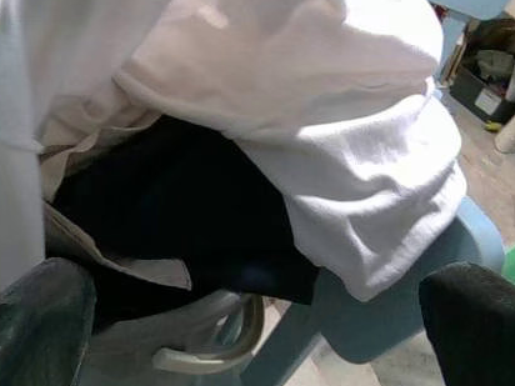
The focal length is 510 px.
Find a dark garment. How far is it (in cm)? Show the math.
Pixel: (175, 193)
Opposite edges: (103, 158), (314, 278)
Span in pixels = sqrt((314 - 103)**2 + (278 - 158)**2) = 243 px
Real span ~ 14.9 cm
Depth = focal length * real span / span in pixels = 510 * 14.9 / 243 = 31.3 cm
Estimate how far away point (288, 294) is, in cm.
32.5
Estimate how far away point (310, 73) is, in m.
0.292
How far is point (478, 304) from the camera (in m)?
0.082
